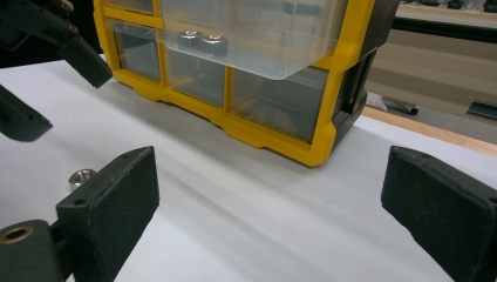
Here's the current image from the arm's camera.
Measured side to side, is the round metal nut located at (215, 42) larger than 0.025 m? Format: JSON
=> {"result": false}
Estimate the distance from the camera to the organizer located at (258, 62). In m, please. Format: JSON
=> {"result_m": 0.167}
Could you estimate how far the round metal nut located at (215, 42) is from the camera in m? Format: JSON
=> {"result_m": 0.183}
